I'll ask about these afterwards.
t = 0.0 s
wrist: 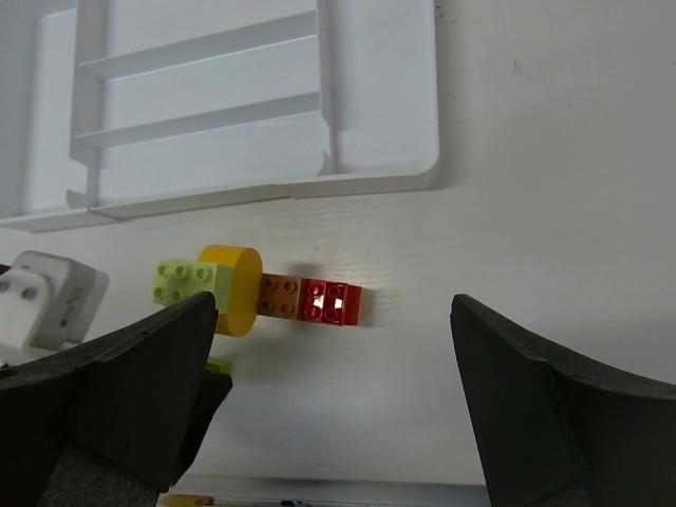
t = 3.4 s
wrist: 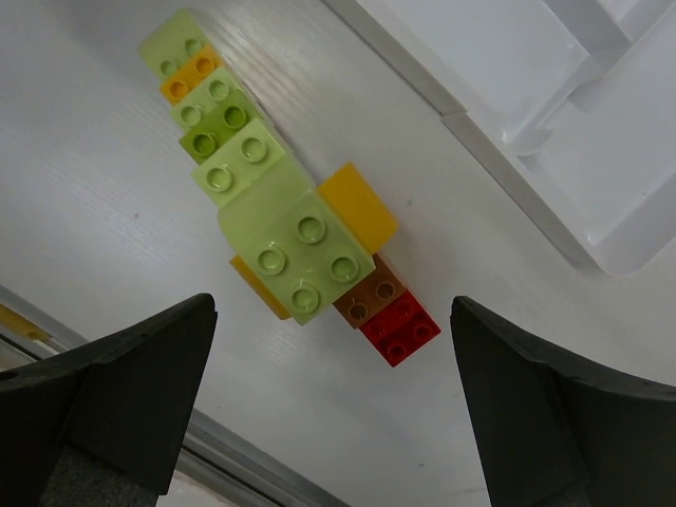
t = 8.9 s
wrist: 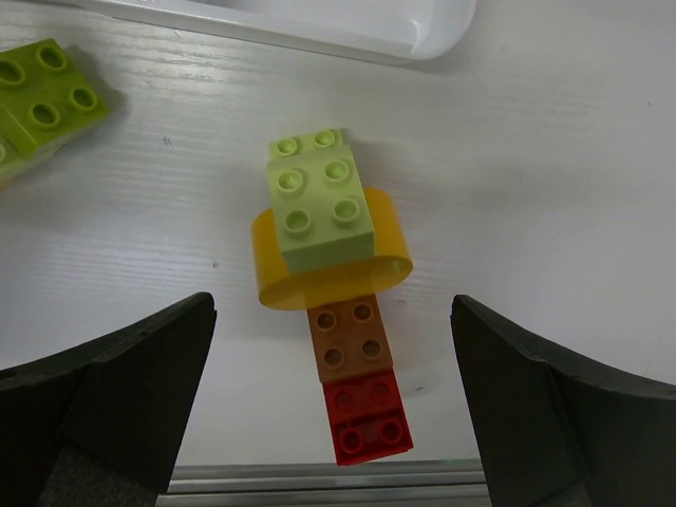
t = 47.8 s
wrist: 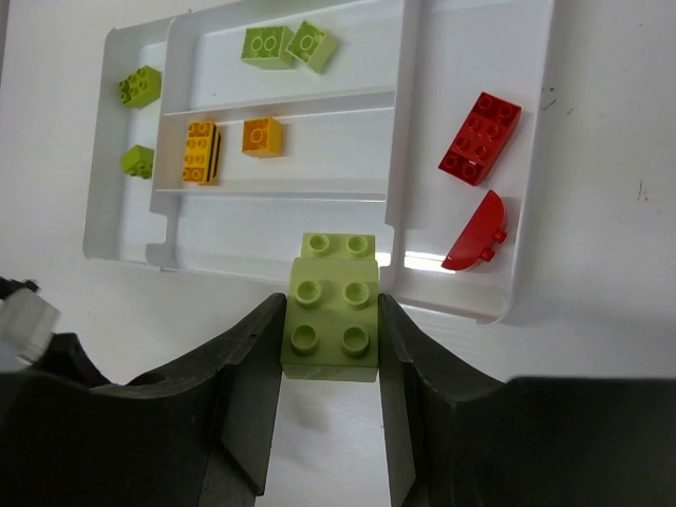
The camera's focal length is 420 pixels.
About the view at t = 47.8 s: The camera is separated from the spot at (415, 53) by 34 centimetres.
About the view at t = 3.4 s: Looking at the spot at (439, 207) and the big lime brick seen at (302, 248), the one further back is the spot at (439, 207).
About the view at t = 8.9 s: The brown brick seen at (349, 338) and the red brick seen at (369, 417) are 3 centimetres apart.
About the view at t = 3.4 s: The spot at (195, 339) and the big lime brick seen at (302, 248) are 4 centimetres apart.
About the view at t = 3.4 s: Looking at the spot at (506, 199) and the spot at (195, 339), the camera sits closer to the spot at (195, 339).
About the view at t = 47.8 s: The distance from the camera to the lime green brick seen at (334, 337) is 13 centimetres.
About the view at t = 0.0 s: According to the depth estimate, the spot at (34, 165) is 46 centimetres from the camera.
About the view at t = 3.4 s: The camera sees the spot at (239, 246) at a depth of 13 centimetres.
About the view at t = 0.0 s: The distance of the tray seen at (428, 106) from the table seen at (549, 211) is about 14 centimetres.
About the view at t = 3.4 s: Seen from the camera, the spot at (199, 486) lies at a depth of 29 centimetres.
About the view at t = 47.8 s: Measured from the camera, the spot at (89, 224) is 47 centimetres away.
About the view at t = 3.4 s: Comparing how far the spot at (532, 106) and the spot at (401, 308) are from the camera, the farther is the spot at (532, 106).
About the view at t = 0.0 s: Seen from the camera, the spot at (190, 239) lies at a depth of 40 centimetres.
